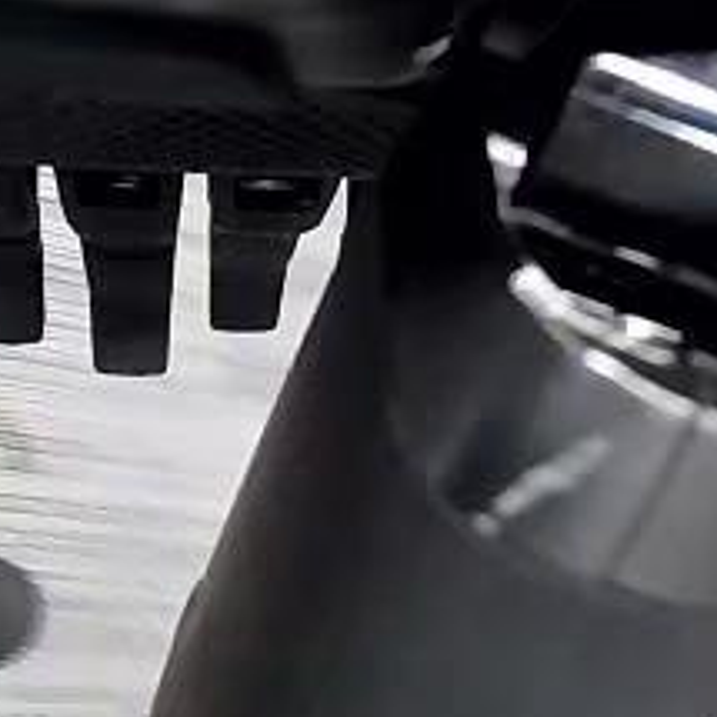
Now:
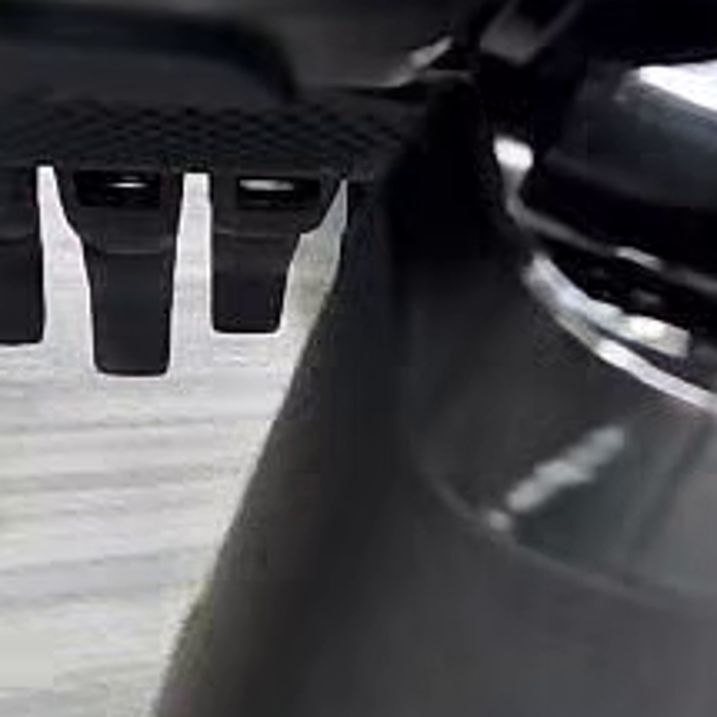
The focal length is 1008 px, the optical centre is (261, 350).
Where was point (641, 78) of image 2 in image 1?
moved
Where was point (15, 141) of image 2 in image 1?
on the gripper
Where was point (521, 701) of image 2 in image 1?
on the gripper
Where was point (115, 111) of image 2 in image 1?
on the gripper
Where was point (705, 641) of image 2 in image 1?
on the gripper
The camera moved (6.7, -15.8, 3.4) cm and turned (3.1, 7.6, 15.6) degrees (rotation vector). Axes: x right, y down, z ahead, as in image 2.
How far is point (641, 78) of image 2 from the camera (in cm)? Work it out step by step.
Match in image 1: it moved, so can't triangulate
Depth by eye ≈ 7.5 cm
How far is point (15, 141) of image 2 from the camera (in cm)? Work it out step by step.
Match in image 1: it moves with the camera, so can't triangulate
Depth by eye ≈ 8.8 cm
